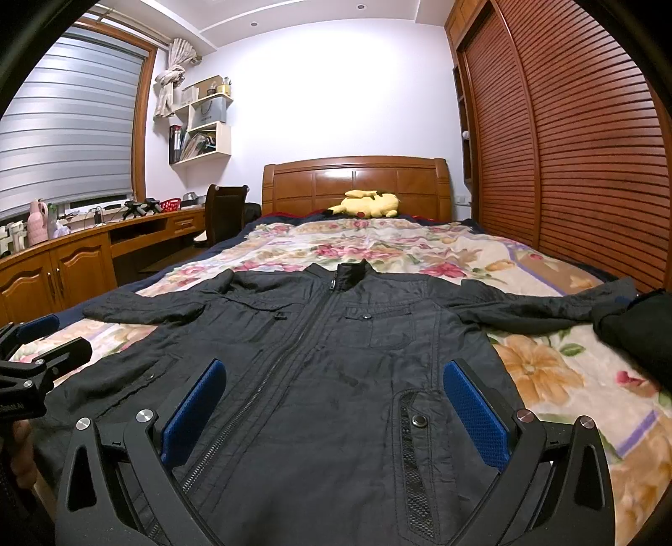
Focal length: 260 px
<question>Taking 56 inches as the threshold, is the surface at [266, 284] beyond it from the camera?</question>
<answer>No.</answer>
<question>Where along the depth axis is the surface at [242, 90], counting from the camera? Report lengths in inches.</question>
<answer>65.3 inches.</answer>
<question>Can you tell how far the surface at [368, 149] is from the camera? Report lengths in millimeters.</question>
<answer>1732 millimeters.</answer>
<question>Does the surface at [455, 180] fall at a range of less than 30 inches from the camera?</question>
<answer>No.</answer>
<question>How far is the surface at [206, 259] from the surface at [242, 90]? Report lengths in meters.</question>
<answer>1.711 meters.</answer>
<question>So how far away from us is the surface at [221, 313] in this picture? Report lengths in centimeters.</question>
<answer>41.9 centimeters.</answer>
